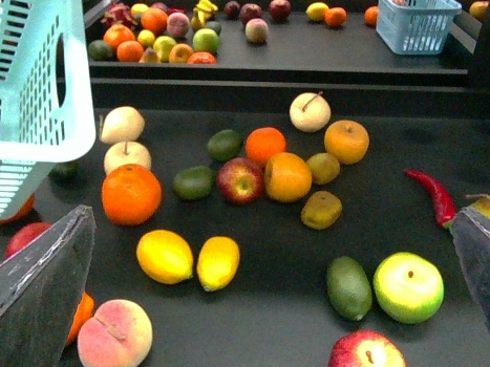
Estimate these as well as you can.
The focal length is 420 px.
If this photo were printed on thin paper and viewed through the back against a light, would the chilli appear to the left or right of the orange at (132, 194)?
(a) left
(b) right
(a) left
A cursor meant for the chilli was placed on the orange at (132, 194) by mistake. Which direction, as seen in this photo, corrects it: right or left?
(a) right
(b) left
(a) right
